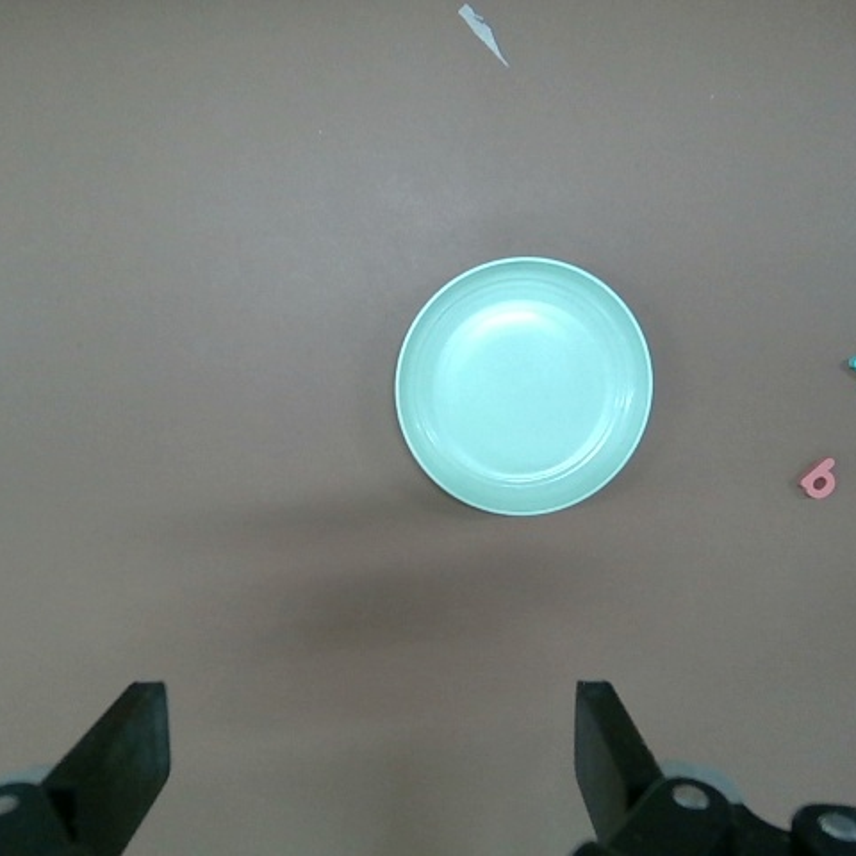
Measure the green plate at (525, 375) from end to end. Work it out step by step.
Physical size ≈ 19.6 cm
Edge pixels: (524, 257), (524, 514)
Size in pixels = 514 - 257 = 257 px
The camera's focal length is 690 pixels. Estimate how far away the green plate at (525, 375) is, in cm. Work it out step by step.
Depth = focal length × physical size / size in pixels = 690 × 19.6 / 257 = 52.6 cm
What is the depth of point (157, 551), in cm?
56.5
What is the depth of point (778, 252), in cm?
54.1
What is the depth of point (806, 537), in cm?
57.3
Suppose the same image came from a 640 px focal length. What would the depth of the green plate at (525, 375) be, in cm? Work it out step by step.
Depth = focal length × physical size / size in pixels = 640 × 19.6 / 257 = 48.8 cm
